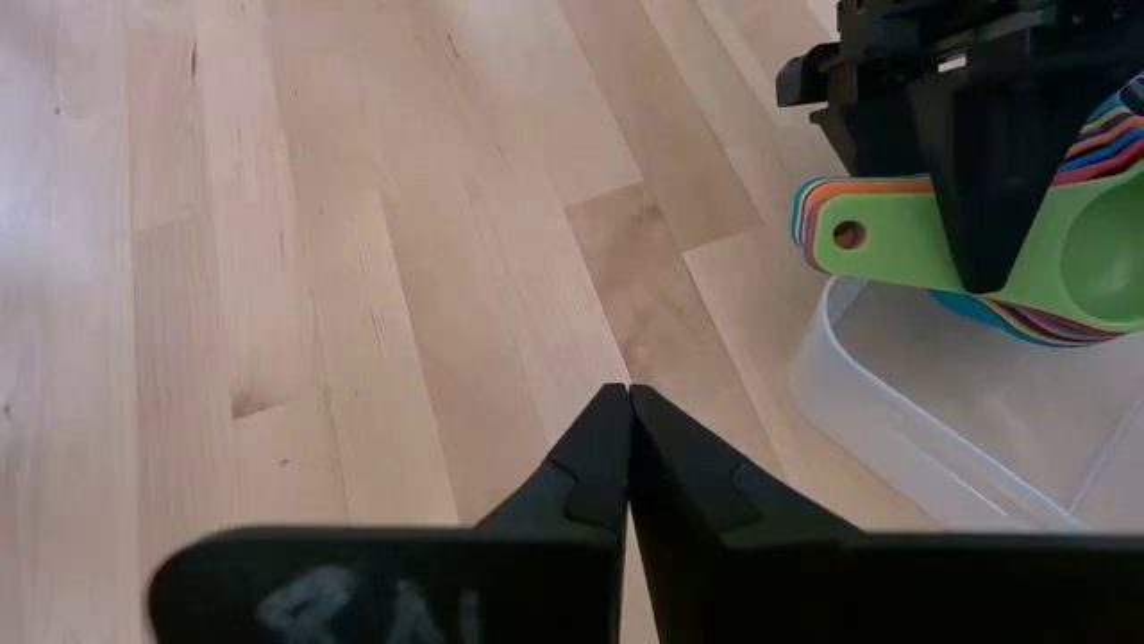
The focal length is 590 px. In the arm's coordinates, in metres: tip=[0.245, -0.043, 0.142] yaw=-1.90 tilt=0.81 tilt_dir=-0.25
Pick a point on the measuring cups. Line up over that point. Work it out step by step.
Measuring cups: pixel (1059, 256)
Spot straight below the gripper: (627, 521)
Error right in the picture ≈ 0.140 m
Error up in the picture ≈ 0.069 m
Picture right, in the arm's axes = (cos(yaw), sin(yaw)) = (cos(-1.90), sin(-1.90)) = (-0.323, -0.946)
Picture up, in the arm's axes = (-sin(yaw), cos(yaw)) = (0.946, -0.323)
Move = error right × picture right + error up × picture up = 0.140 × (-0.323, -0.946) + 0.069 × (0.946, -0.323) = (0.020, -0.155) m
Goal = tip + move = (0.245, -0.043) + (0.020, -0.155) = (0.265, -0.198) m
Distance to move = √(0.020² + (-0.155)²) = 0.156 m
Lined up to begin with (within 0.02 m)? 0.156 ≥ 0.02, so no
